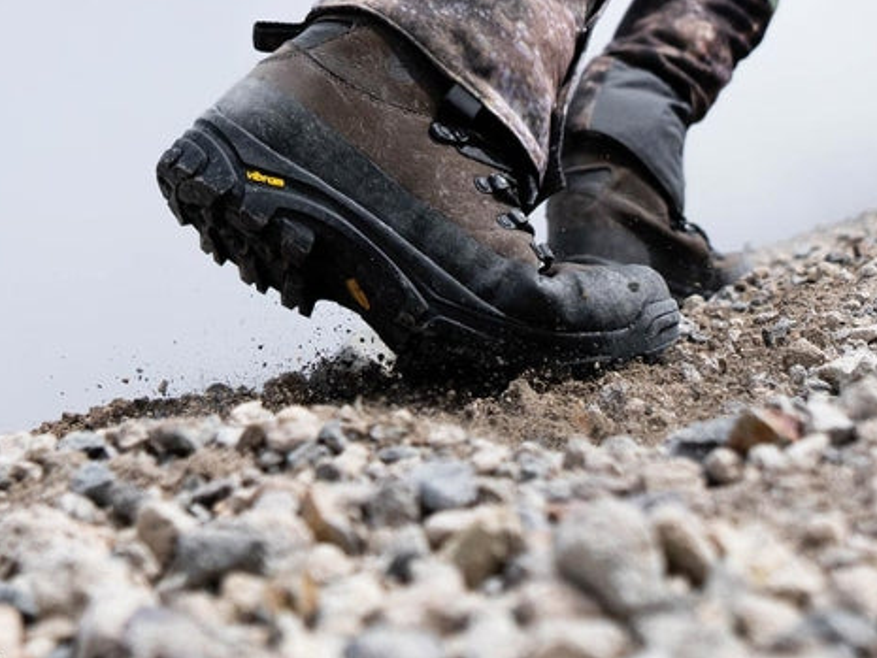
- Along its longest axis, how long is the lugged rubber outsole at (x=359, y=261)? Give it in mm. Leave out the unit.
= 296
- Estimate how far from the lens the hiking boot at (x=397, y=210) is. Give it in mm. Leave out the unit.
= 1070
